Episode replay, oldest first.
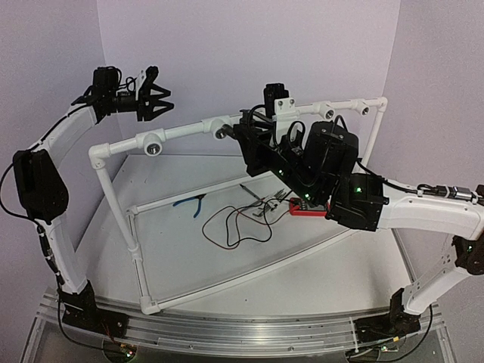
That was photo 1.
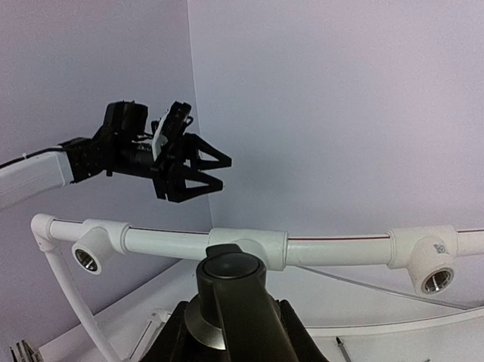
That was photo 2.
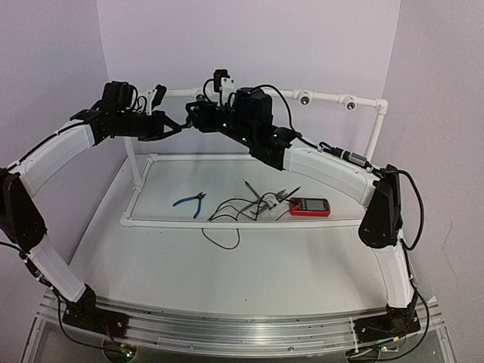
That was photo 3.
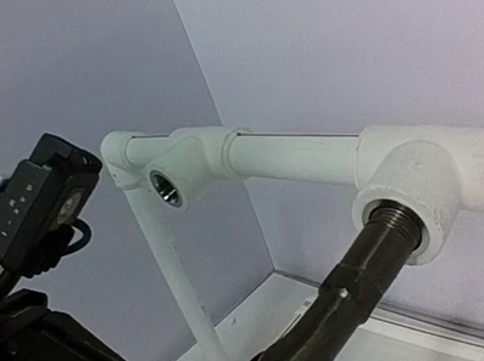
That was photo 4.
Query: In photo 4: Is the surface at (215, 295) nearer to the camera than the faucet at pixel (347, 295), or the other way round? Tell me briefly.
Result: Looks like the faucet at pixel (347, 295).
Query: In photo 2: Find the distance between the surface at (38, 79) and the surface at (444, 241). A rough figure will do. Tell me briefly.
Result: roughly 0.71 m
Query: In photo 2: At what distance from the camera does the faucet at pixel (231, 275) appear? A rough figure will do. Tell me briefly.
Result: Maybe 0.07 m.
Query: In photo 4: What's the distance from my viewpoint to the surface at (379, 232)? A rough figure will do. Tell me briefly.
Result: It's about 0.14 m away.
